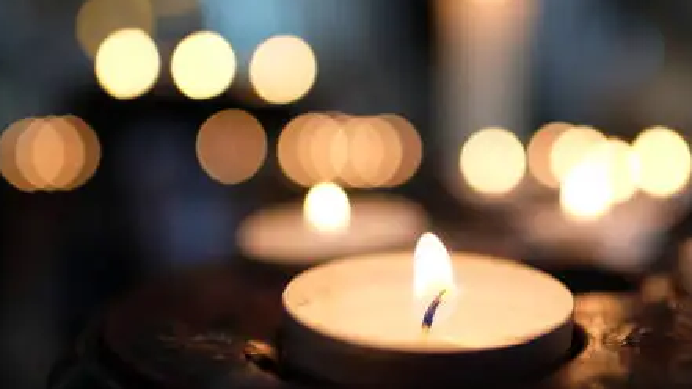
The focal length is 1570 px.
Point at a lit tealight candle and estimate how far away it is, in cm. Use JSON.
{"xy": [426, 319], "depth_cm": 21.9}
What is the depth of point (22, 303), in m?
0.36
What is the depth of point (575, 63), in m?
0.57
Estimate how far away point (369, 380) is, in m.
0.21
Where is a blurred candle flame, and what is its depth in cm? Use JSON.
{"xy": [432, 269], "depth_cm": 22.5}
